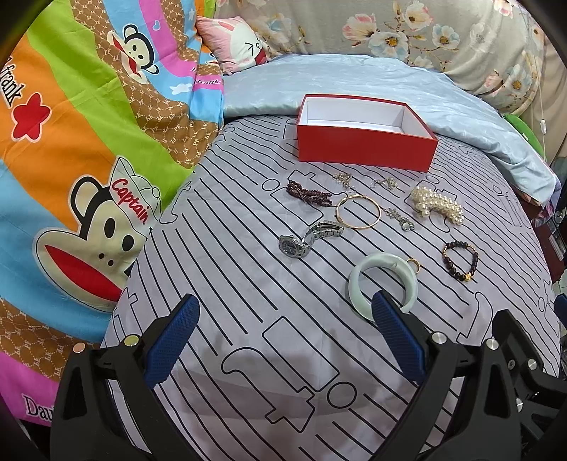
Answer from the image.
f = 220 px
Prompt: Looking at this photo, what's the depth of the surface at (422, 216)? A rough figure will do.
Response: Roughly 0.25 meters.

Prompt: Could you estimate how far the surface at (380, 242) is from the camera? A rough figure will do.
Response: Roughly 0.24 meters.

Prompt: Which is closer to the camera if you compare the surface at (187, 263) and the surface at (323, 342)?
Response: The surface at (323, 342).

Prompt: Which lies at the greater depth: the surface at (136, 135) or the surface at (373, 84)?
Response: The surface at (373, 84).

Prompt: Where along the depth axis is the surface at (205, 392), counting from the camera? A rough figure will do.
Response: Roughly 0.15 meters.

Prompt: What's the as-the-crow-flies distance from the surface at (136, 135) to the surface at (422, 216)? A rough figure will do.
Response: Roughly 0.48 meters.

